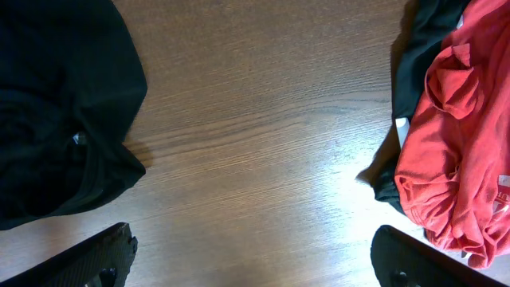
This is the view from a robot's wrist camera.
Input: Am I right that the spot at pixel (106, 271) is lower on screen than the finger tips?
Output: Yes
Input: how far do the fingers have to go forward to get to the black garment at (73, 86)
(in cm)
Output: 18.8 cm
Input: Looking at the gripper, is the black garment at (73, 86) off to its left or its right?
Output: Left
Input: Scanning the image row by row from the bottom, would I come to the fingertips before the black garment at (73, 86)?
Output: Yes
